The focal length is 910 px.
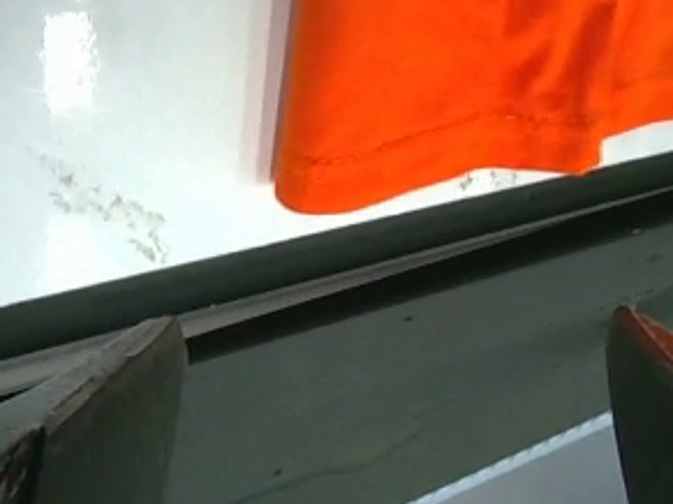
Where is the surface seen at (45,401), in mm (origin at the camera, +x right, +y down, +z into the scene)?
(-33, 17, 105)

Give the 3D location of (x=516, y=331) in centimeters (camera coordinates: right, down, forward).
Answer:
(7.1, 3.1, 35.3)

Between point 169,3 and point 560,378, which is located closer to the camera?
point 169,3

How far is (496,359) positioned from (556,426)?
8.2 cm

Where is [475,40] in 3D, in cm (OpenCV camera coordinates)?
(3.8, -5.7, 24.1)

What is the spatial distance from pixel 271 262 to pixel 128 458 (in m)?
0.146

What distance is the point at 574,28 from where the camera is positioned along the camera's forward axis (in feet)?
0.814

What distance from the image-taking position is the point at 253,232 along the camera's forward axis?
9.90 inches

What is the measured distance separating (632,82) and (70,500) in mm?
232

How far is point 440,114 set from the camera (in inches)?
9.72

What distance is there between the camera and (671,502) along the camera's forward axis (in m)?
0.112

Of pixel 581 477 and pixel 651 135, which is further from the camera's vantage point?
pixel 581 477

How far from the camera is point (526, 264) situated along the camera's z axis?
33.1 cm

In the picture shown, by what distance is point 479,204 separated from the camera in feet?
0.989

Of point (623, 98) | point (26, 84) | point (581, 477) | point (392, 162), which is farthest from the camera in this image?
point (581, 477)

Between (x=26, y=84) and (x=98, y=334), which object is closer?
(x=26, y=84)

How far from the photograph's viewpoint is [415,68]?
0.232 metres

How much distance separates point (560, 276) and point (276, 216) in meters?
0.142

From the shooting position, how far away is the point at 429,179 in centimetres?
25.3

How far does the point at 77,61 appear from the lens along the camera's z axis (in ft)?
0.641

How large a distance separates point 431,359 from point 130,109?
6.40 inches

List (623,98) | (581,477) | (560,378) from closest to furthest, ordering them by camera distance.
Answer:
(623,98)
(560,378)
(581,477)

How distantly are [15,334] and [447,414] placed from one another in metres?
0.182
